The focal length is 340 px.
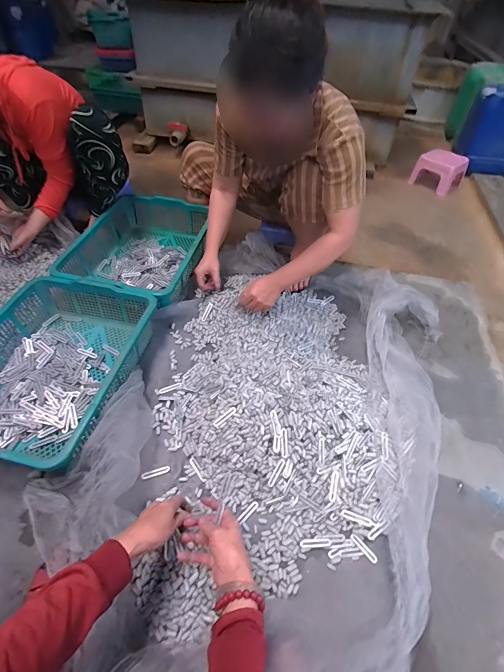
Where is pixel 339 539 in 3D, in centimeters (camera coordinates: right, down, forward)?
(17.0, 39.8, 67.2)

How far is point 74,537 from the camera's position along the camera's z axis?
23.18 inches

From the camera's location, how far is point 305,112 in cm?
80.2

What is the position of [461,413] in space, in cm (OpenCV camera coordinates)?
(53.1, 19.5, 87.2)

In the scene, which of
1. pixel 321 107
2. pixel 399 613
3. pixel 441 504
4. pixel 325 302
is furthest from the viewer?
pixel 325 302

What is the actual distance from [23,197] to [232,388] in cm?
115.0

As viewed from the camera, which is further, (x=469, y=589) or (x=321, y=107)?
(x=321, y=107)

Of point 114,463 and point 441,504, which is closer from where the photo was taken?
point 114,463

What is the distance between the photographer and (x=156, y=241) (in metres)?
1.314

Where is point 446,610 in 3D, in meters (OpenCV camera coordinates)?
(0.349, 0.492, 0.618)

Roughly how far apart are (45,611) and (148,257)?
97.9 centimetres

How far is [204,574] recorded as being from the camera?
59.1cm

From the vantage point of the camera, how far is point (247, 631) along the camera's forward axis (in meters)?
0.400

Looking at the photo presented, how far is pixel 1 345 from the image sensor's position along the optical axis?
957mm

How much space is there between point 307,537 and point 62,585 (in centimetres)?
43.8

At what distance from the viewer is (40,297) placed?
0.979m

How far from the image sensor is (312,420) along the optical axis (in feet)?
2.406

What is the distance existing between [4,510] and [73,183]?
1.083 m

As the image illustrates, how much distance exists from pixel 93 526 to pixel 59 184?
115.8 centimetres

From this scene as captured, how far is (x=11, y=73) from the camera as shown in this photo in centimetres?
105.4

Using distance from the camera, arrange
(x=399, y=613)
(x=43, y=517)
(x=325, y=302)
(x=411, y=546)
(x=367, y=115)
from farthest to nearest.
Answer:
1. (x=367, y=115)
2. (x=325, y=302)
3. (x=43, y=517)
4. (x=411, y=546)
5. (x=399, y=613)

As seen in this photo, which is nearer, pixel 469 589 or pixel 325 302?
pixel 469 589

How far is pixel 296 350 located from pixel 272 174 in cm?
50.1
